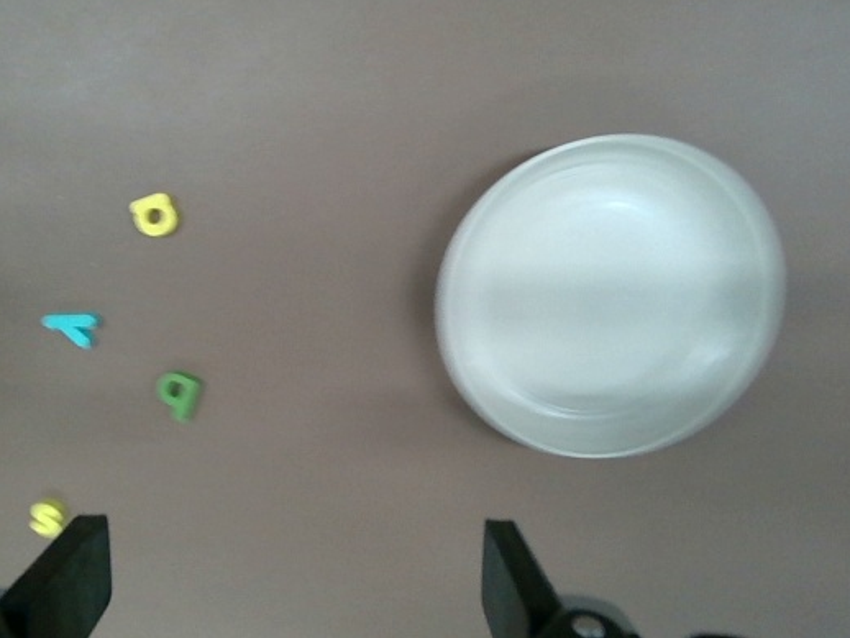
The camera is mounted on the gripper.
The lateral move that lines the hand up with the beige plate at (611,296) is 180 mm to the right.
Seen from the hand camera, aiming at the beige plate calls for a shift up.
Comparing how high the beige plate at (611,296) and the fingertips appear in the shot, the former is higher.
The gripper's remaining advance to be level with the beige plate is 237 mm.
